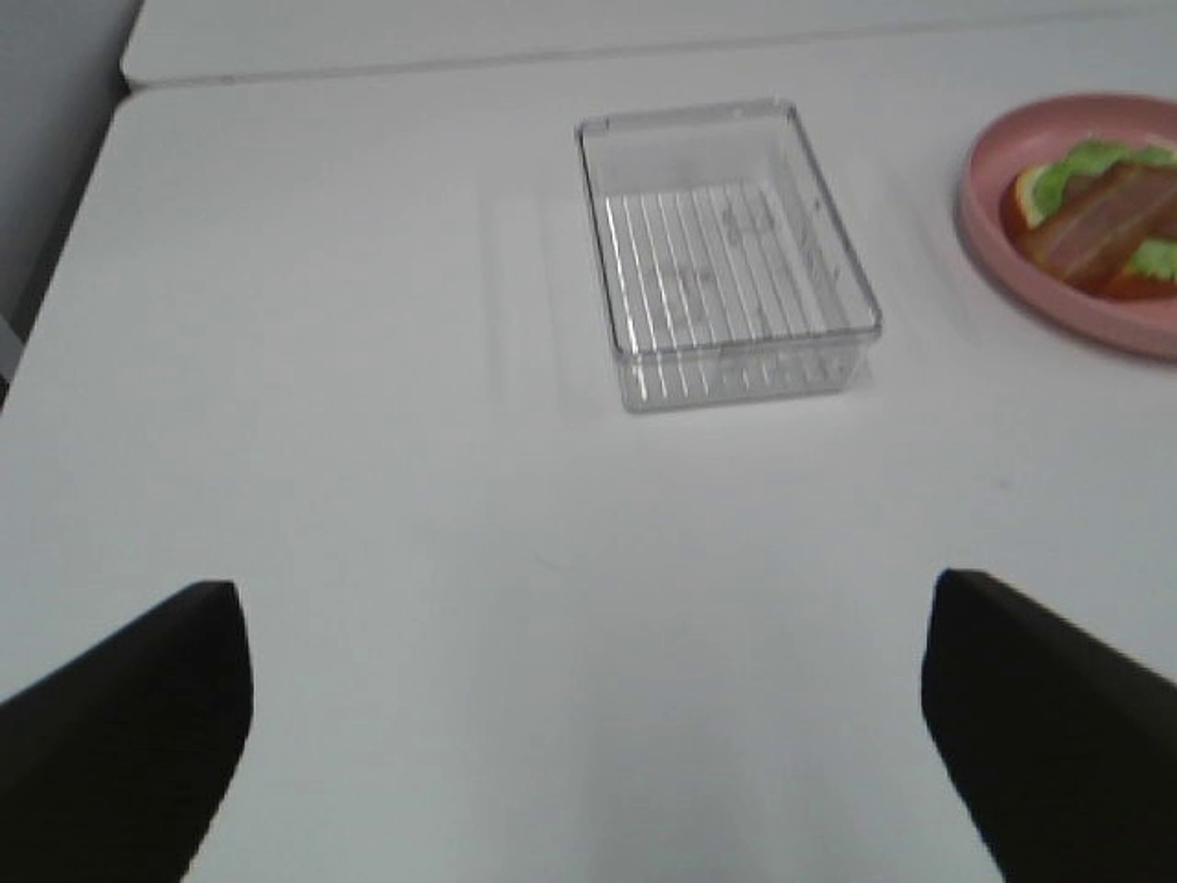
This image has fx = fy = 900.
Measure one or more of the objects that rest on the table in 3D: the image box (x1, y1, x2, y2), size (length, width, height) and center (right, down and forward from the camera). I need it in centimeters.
- clear plastic tray: [577, 99, 881, 410], [18.9, 13.0, 4.8], [7.2, -10.8, 51.0] cm

